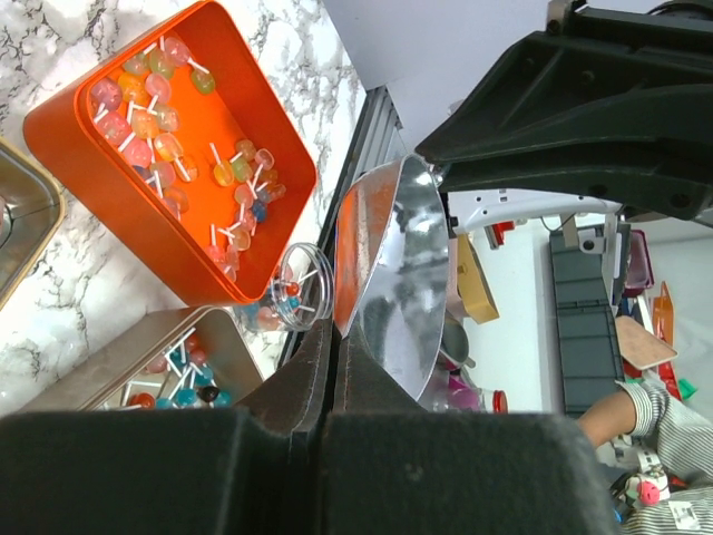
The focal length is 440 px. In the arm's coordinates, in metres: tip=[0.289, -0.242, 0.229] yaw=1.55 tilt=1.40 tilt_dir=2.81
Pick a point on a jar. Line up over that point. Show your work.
Jar: at (298, 298)
Going straight down, the gripper lands at: (24, 366)
Error right in the picture ≈ 0.215 m
Error up in the picture ≈ 0.091 m
Picture right, in the arm's axes = (cos(yaw), sin(yaw)) = (cos(1.55), sin(1.55)) = (0.021, 1.000)
Picture up, in the arm's axes = (-sin(yaw), cos(yaw)) = (-1.000, 0.021)
Move = error right × picture right + error up × picture up = 0.215 × (0.021, 1.000) + 0.091 × (-1.000, 0.021) = (-0.086, 0.217) m
New position = tip + move = (0.289, -0.242) + (-0.086, 0.217) = (0.203, -0.025) m
Length of the move = √((-0.086)² + 0.217²) = 0.233 m
Lined up to begin with (within 0.02 m)? 0.233 ≥ 0.02, so no
